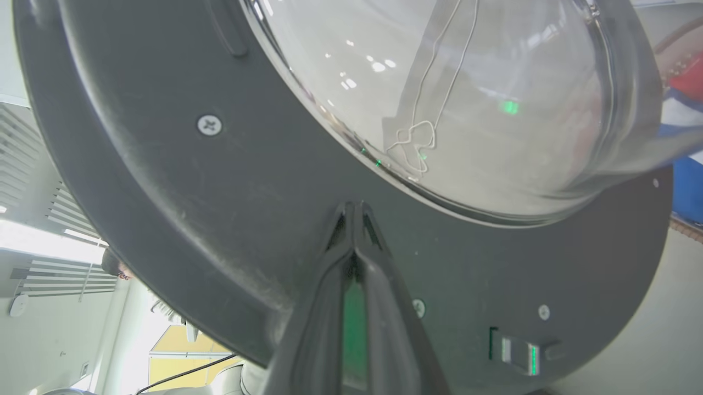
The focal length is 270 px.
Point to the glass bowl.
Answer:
(439, 82)

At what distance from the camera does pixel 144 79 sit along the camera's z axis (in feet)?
0.342

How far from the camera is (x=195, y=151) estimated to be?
0.103m

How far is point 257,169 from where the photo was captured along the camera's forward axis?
11.1cm
